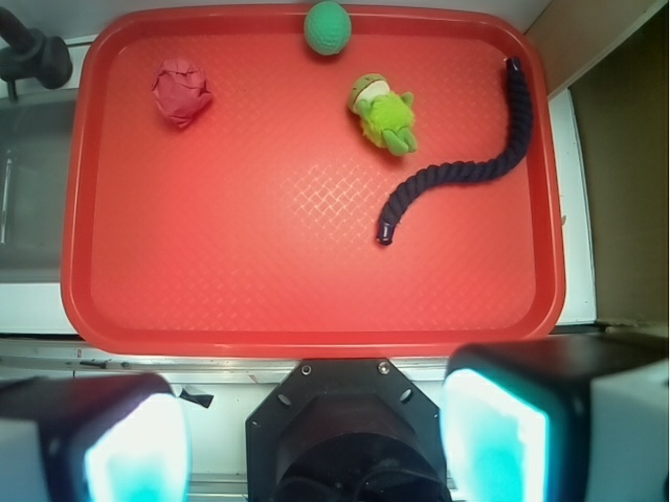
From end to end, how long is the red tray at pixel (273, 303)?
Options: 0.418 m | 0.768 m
0.418 m
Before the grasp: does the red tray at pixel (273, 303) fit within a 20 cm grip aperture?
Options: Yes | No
No
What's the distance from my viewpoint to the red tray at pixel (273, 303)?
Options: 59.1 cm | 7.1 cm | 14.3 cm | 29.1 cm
29.1 cm
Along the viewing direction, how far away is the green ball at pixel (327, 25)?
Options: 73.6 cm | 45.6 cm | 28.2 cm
28.2 cm
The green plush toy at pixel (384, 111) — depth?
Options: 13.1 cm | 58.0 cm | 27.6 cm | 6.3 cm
27.6 cm
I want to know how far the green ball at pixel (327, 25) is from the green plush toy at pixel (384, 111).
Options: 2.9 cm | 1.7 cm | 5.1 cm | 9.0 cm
9.0 cm
